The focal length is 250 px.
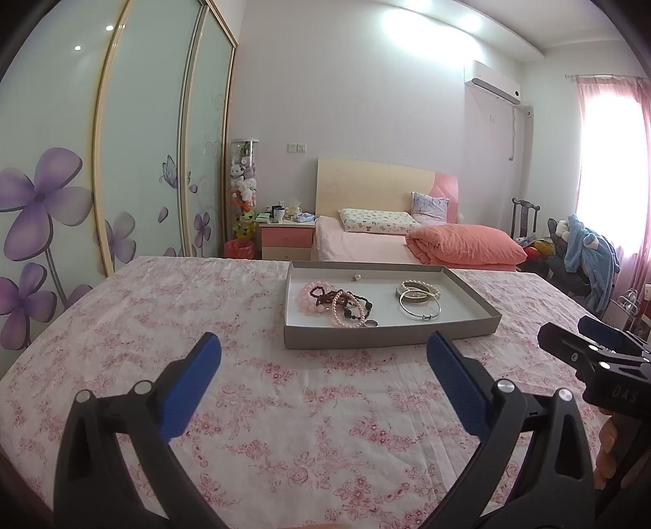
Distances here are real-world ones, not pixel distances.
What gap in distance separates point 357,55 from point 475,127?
1.505 metres

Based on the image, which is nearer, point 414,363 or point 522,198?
point 414,363

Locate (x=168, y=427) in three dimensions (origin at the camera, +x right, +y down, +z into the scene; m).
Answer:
(-0.048, 0.050, 0.053)

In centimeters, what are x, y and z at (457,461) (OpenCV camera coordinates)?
(11.7, 17.2, 14.5)

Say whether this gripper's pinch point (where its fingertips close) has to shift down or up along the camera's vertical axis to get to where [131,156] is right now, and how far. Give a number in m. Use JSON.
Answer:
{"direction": "up", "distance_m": 0.528}

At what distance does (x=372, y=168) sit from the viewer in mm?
2174

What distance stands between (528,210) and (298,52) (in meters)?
2.956

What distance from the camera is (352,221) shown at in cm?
191.4

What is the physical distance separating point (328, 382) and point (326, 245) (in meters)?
1.404

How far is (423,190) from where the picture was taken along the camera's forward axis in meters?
2.266

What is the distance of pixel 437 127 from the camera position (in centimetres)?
210.8

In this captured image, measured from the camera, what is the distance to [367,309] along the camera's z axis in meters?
0.379

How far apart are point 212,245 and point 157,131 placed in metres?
1.174

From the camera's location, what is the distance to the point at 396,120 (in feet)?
6.786

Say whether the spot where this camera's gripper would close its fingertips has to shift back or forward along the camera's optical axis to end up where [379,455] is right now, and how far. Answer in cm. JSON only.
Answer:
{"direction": "forward", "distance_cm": 3.1}

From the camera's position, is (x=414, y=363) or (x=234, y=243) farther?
(x=234, y=243)

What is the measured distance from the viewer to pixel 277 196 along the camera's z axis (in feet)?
7.425

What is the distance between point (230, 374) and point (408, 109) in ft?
8.580

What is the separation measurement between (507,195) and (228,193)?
3.231 m

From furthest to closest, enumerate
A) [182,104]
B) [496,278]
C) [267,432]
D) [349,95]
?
[349,95] > [182,104] > [496,278] > [267,432]

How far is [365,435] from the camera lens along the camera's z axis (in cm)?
18.3

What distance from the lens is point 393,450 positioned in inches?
6.54

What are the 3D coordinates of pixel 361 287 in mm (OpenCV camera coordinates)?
(66, 39, 449)

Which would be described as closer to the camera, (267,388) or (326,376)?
(267,388)

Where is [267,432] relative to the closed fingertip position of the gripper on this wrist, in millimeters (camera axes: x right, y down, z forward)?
(-50, 111, 48)

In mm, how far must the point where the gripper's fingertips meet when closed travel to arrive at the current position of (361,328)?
162

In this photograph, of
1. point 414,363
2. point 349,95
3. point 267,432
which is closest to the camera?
point 267,432
